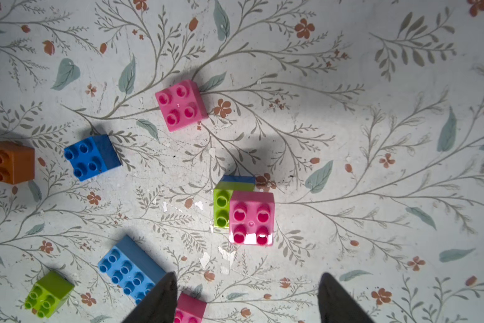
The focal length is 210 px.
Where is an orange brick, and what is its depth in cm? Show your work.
Location: (7, 158)
Edges: (6, 141), (6, 182)
Size in the image = 182 - 141 = 41 px
Actual size ≈ 3.8 cm
Depth = focal length * actual size / size in the image = 210 * 3.8 / 41 = 19.5 cm
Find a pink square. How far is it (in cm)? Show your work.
Location: (179, 99)
Edges: (161, 112), (200, 97)
Size in the image = sqrt((200 - 161)^2 + (112 - 97)^2) = 42 px
Actual size ≈ 3.5 cm
Depth = focal length * actual size / size in the image = 210 * 3.5 / 42 = 17.5 cm
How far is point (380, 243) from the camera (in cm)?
20.4
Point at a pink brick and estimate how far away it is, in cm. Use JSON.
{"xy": [189, 313], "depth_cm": 21.8}
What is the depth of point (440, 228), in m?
0.196
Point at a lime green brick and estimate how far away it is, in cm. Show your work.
Location: (48, 295)
Edges: (34, 284), (61, 305)
Size in the image = sqrt((61 - 34)^2 + (305 - 284)^2) = 34 px
Actual size ≈ 3.6 cm
Depth = focal length * actual size / size in the image = 210 * 3.6 / 34 = 22.2 cm
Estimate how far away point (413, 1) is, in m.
0.160
